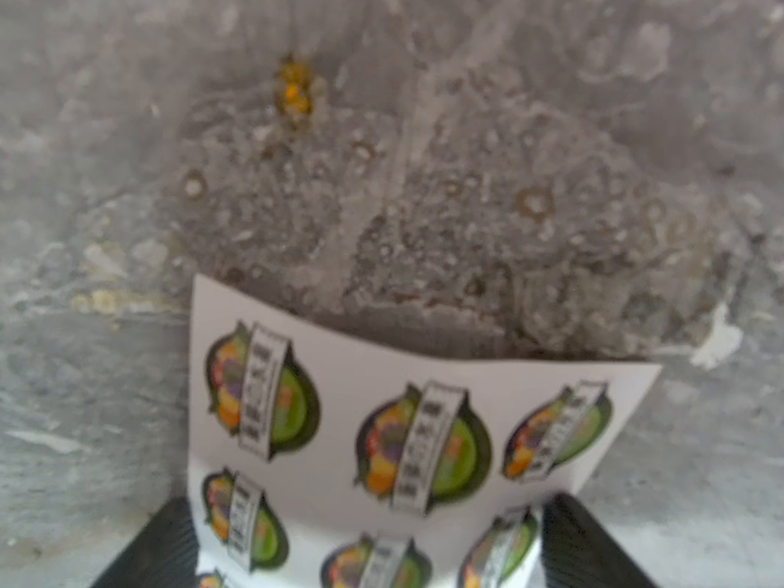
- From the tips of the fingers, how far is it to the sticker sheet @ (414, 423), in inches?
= 1.3
